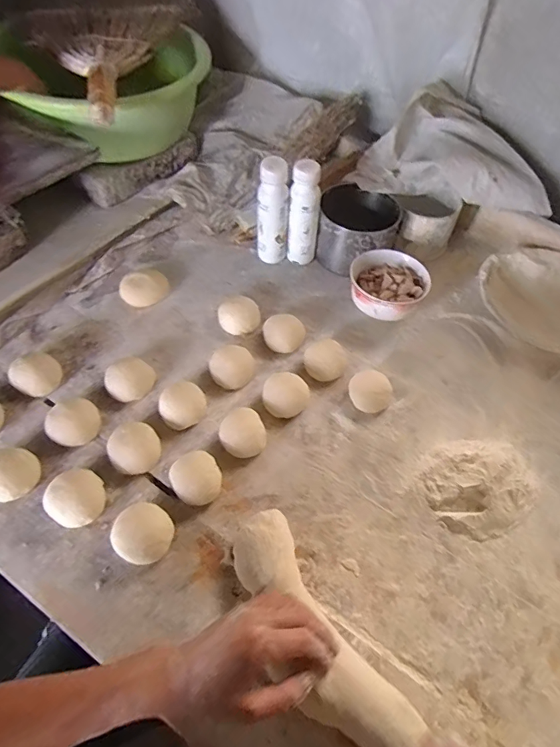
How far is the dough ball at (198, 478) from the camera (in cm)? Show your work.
Endpoints: (195, 450), (195, 507)
Actual span ~ 6.9 cm
Apparent span = 507 - 450 = 57 px
Focal length ~ 460 px
Depth = focal length * actual span / apparent span = 460 * 6.9 / 57 = 55.7 cm
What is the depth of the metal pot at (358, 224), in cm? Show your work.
Endpoints: (347, 183), (347, 276)
Actual span ~ 16.1 cm
Apparent span = 276 - 183 = 93 px
Depth = focal length * actual span / apparent span = 460 * 16.1 / 93 = 79.6 cm
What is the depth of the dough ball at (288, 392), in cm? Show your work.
Endpoints: (261, 395), (310, 395)
Actual span ~ 6.8 cm
Apparent span = 310 - 261 = 49 px
Depth = focal length * actual span / apparent span = 460 * 6.8 / 49 = 63.8 cm
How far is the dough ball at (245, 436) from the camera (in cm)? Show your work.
Endpoints: (242, 407), (242, 459)
Actual span ~ 6.8 cm
Apparent span = 459 - 407 = 52 px
Depth = focal length * actual span / apparent span = 460 * 6.8 / 52 = 60.2 cm
